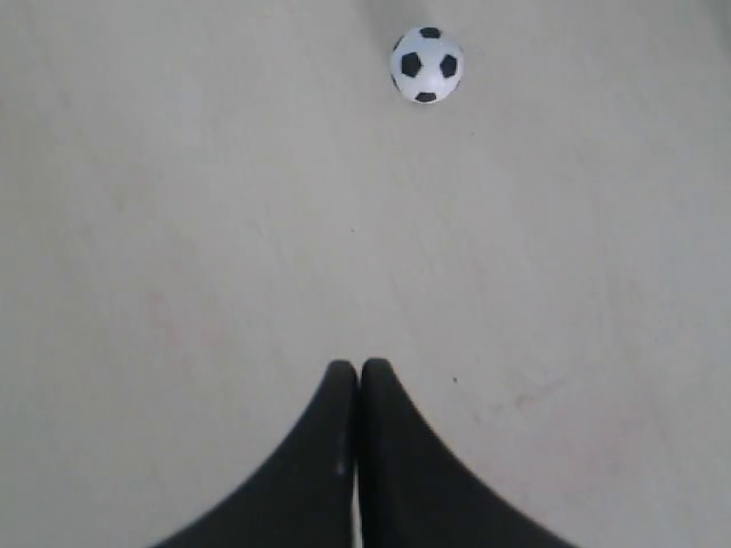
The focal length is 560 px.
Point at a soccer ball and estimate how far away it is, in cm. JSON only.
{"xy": [427, 59], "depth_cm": 25.6}
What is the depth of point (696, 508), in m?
0.275
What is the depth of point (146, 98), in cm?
27.8
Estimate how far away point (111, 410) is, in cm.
26.0
